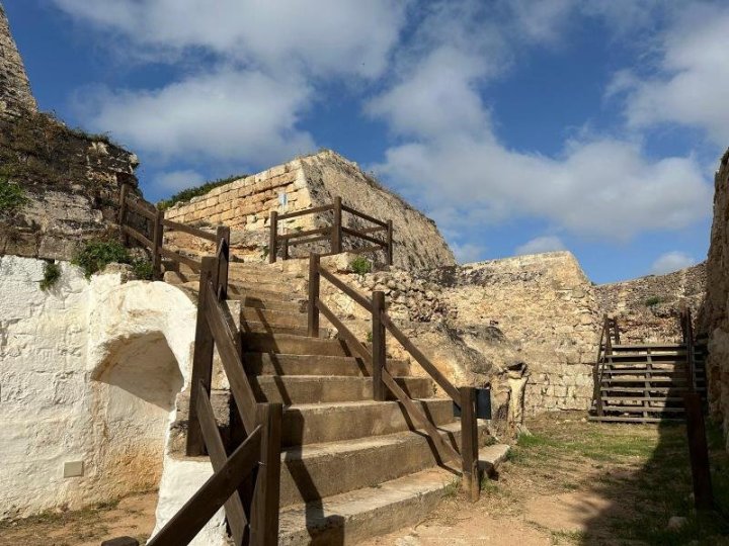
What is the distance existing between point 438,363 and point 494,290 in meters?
11.2

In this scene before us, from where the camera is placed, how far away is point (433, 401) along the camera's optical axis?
5.44 meters

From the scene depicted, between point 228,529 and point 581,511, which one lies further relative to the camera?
point 581,511

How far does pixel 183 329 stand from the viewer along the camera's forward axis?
433 cm

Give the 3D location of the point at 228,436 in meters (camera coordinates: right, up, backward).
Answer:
(-0.95, -1.15, -3.53)

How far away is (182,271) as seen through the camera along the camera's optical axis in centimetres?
707

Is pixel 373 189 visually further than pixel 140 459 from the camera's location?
Yes

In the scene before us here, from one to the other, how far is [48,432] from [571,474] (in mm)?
5465

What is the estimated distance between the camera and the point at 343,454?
3.65 meters

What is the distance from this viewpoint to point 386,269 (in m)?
7.99

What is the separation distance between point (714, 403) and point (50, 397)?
998cm

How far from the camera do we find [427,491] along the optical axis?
3764 millimetres

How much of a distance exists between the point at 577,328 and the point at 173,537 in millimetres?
14880

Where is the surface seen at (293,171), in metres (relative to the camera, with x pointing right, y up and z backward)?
(-2.09, 2.98, -14.77)

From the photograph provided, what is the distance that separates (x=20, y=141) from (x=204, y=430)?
16.4ft

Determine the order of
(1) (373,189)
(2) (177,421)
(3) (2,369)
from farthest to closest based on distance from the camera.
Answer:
1. (1) (373,189)
2. (3) (2,369)
3. (2) (177,421)

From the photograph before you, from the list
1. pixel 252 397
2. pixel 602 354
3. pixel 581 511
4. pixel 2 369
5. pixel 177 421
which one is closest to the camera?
pixel 252 397

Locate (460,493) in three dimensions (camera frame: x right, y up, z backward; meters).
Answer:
(0.77, -1.78, -4.06)

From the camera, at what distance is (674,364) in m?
11.6

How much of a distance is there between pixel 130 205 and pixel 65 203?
740 mm

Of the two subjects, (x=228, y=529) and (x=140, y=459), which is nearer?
(x=228, y=529)

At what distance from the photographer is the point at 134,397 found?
5902 millimetres

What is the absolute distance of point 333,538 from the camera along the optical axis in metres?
3.01
